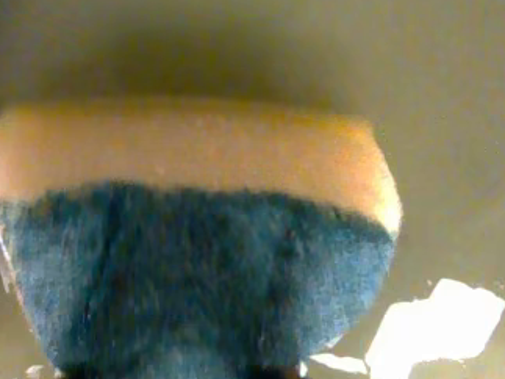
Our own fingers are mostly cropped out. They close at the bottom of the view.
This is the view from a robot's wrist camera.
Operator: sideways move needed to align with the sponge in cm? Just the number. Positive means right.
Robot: 0.2
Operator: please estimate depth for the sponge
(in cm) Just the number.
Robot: 6.7
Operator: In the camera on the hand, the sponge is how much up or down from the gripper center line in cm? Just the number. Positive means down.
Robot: -4.1
